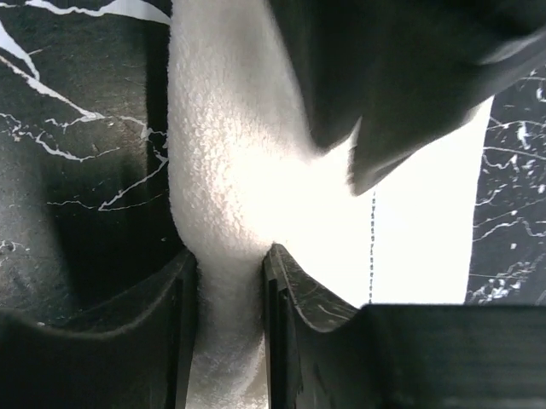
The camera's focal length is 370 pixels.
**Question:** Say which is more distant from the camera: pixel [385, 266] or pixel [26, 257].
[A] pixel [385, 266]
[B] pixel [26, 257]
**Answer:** [A]

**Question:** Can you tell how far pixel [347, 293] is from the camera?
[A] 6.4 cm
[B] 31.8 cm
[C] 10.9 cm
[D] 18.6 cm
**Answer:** [D]

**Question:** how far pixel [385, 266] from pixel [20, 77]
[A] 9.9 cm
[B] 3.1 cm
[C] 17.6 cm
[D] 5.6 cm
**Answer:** [C]

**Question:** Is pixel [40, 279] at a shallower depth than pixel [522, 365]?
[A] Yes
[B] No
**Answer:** [B]

